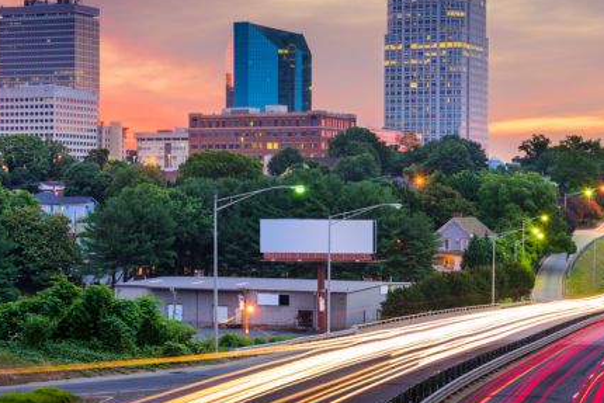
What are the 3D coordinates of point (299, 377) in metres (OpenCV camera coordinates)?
(-0.08, 8.04, 45.15)

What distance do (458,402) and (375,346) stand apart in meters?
22.2

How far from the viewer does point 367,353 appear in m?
56.6

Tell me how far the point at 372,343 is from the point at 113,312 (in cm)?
1830

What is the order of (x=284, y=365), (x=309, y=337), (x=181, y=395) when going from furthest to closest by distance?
(x=309, y=337) > (x=284, y=365) > (x=181, y=395)

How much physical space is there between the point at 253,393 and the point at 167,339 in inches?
636

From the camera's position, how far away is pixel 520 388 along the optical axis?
43419mm

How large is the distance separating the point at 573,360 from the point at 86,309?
27.4 metres

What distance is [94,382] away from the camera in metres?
42.1

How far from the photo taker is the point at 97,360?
4807 centimetres

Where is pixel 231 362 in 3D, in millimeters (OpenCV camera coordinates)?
(-3597, 8251, 50597)

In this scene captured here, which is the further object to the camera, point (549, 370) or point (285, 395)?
point (549, 370)

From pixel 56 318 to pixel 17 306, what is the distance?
1.98 meters

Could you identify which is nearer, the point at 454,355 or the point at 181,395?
the point at 181,395

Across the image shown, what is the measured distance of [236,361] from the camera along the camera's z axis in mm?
51239

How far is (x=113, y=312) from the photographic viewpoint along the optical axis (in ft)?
170

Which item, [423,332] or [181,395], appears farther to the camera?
[423,332]

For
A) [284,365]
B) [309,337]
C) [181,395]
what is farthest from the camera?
[309,337]

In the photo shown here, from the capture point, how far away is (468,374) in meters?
43.7

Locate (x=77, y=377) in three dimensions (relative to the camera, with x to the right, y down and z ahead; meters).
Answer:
(-9.69, 7.63, 43.43)

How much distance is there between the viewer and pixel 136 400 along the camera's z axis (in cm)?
3736

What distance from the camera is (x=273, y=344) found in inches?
2340

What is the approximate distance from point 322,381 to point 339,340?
814 inches
